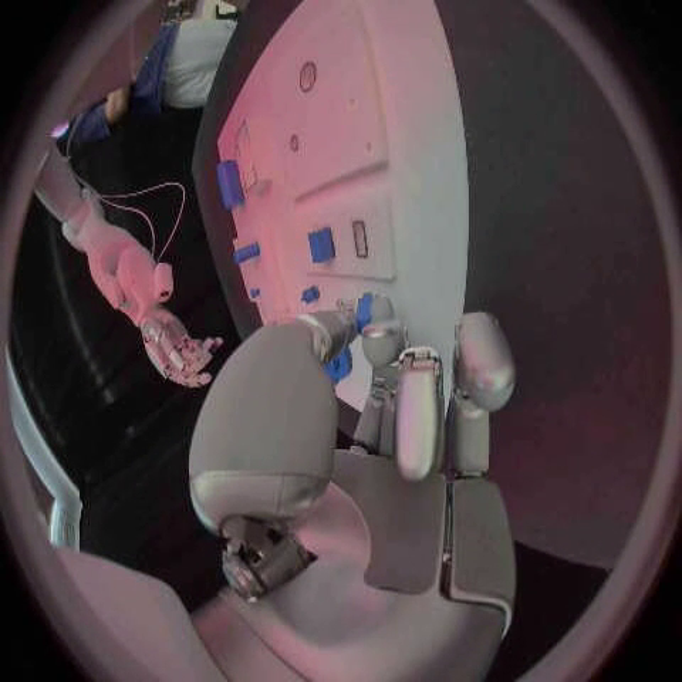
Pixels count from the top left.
Is the surface at (361, 398) further away from the camera than the surface at (505, 223)? (Y/N)
Y.
camera to the surface at (388, 226) distance pls
Report lengths in inches. Just the number.
4.8
In this picture, how far from the camera is the surface at (417, 320)? Report lengths in inches. Just the number.
5.7
Does the surface at (307, 155) appear deeper in the image than the surface at (455, 245)? (Y/N)
Y.
how far away is the surface at (262, 280) from the camera in this shot
Report lengths in inches. Just the number.
12.1
Roughly how far is the surface at (307, 155) from the surface at (262, 280) in the actual scene? Report lengths in inches. Just the number.
8.2
